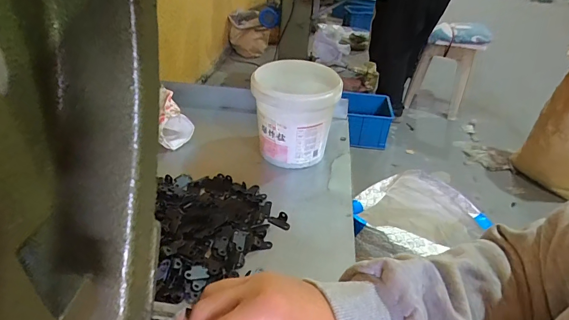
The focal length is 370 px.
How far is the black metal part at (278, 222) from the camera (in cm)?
45.0
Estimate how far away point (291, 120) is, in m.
0.49
